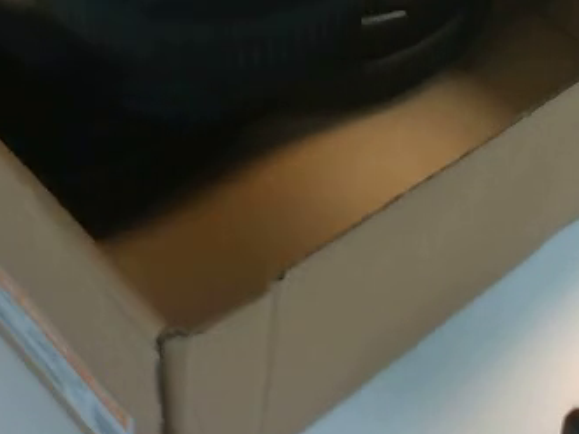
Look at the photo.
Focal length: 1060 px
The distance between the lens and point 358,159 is 48 centimeters.
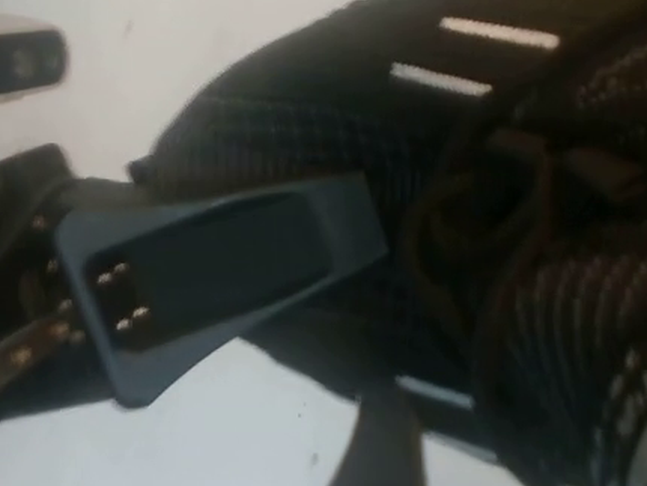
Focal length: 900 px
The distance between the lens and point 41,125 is 88 centimeters.
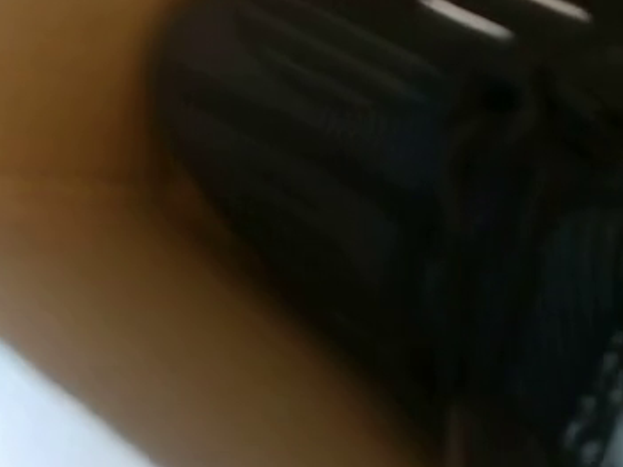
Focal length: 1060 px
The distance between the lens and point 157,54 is 26 centimeters.
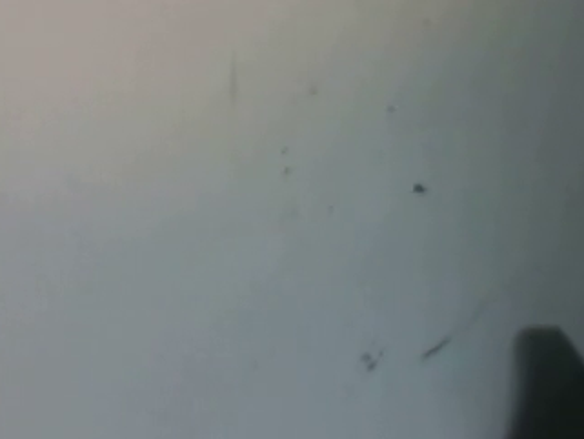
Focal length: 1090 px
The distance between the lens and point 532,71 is 16 centimeters.
